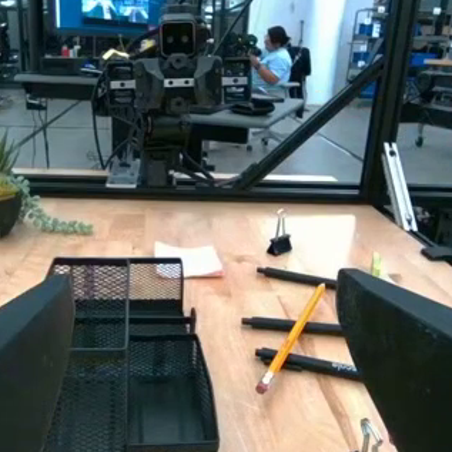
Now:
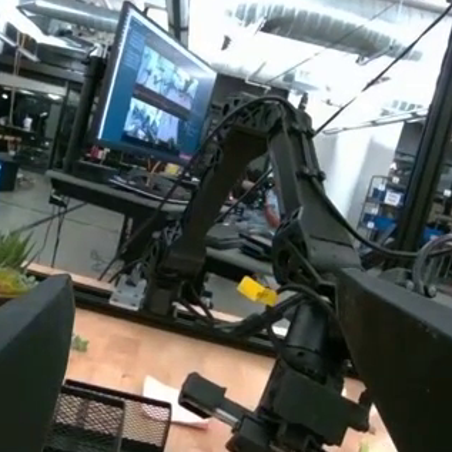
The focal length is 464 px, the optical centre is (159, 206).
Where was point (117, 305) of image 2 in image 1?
[115, 187]
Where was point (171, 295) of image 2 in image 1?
[166, 165]
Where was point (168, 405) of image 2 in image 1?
[179, 261]
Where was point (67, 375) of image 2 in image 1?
[78, 259]
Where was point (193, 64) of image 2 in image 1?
out of view
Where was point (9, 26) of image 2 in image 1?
out of view
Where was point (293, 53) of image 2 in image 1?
out of view
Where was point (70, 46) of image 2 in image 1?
out of view
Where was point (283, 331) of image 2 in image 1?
[284, 177]
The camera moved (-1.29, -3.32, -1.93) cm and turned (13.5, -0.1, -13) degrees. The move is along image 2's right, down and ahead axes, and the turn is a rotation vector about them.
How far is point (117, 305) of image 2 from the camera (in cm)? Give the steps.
Match in image 1: (115, 187)
Lens distortion: small
With the camera's turn undone = (115, 187) rotated by (-13.5, 0.1, 13) degrees = (108, 287)
Shift in y = 287 - 305 = -18 px
Pixels from centre = 287 - 206 = 81 px
Depth = (focal length · move down - pixels from centre · move ahead) / shift = (464 · (-3.32) - 81 · (-1.93)) / (-18) = (-1540.48 - (-156.33)) / (-18) = -1384.15 / (-18) = 76.9 cm
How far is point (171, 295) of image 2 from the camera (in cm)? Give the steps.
Match in image 1: (166, 165)
Lens distortion: small
With the camera's turn undone = (166, 165) rotated by (-13.5, 0.1, 13) degrees = (164, 277)
Shift in y = 277 - 295 = -18 px
Pixels from centre = 277 - 206 = 71 px
Depth = (focal length · move down - pixels from centre · move ahead) / shift = (464 · (-3.32) - 71 · (-1.93)) / (-18) = (-1540.48 - (-137.03)) / (-18) = -1403.45 / (-18) = 78.0 cm
